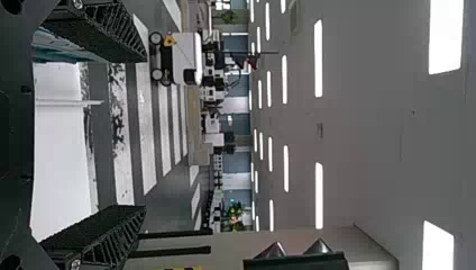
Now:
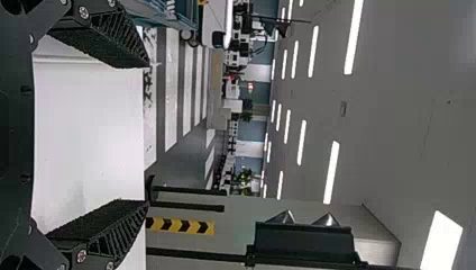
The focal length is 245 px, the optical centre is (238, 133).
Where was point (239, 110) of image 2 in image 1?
[221, 143]
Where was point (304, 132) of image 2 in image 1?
[287, 157]
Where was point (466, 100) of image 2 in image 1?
[428, 109]
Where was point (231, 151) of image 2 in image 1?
[218, 185]
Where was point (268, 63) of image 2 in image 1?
[245, 95]
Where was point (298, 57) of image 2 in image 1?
[271, 86]
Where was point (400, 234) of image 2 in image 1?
[396, 251]
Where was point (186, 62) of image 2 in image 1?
[161, 101]
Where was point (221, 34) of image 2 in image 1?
[192, 71]
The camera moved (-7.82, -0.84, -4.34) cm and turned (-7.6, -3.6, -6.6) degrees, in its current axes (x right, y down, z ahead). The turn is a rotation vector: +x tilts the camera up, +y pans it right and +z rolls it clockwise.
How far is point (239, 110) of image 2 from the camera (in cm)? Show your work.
In image 1: (221, 143)
Lens distortion: small
With the camera's turn undone = (221, 143) rotated by (7.6, 3.6, 6.6) degrees = (237, 109)
Parallax in x = 237 - 239 = -2 px, too small to triangulate
Depth by eye ≈ 1067.2 cm
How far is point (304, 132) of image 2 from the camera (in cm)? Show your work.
In image 1: (287, 157)
Lens distortion: small
With the camera's turn undone = (287, 157) rotated by (7.6, 3.6, 6.6) degrees = (302, 131)
Parallax in x = 302 - 304 = -2 px, too small to triangulate
Depth by eye ≈ 653.6 cm
